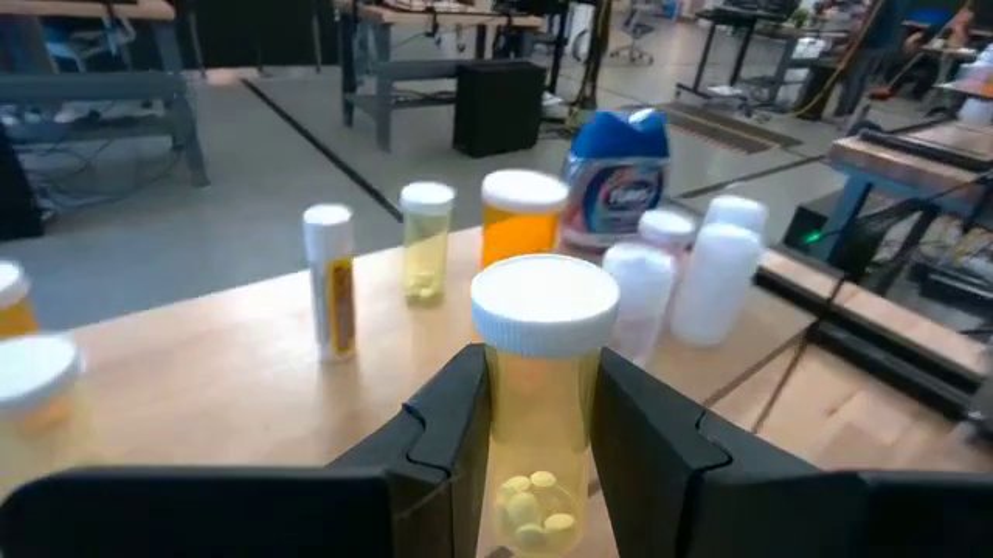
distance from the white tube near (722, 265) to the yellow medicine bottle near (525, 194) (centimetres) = 10.6
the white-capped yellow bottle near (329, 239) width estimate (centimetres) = 1.7
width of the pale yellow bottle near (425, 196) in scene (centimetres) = 2.3
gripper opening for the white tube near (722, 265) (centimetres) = 3.4
